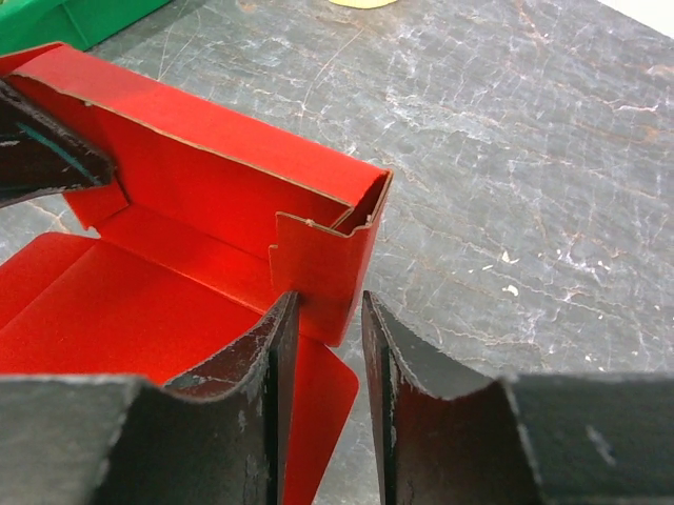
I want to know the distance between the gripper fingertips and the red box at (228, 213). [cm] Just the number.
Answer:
5.5
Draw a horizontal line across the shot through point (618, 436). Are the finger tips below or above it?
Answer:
above
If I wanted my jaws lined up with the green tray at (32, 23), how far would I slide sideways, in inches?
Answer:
left 8.6
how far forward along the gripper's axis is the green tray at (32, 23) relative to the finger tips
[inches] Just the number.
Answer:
9.6
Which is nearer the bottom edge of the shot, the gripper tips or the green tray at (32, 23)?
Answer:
the gripper tips
